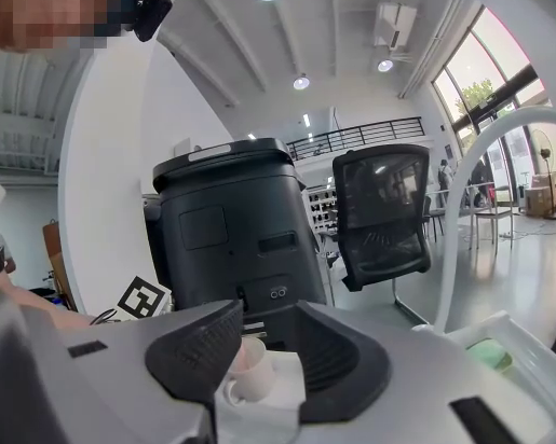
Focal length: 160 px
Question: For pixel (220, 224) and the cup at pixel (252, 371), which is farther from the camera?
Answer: Pixel (220, 224), it's more distant.

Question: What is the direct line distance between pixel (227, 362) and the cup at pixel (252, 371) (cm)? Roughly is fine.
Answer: The distance is about 18 centimetres.

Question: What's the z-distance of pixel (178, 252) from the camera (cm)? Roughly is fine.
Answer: About 49 centimetres from the camera.

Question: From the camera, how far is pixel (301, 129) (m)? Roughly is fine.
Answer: Depth: 5.80 metres.

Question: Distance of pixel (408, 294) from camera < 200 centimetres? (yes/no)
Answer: Yes.

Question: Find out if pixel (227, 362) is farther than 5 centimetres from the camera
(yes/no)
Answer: Yes.

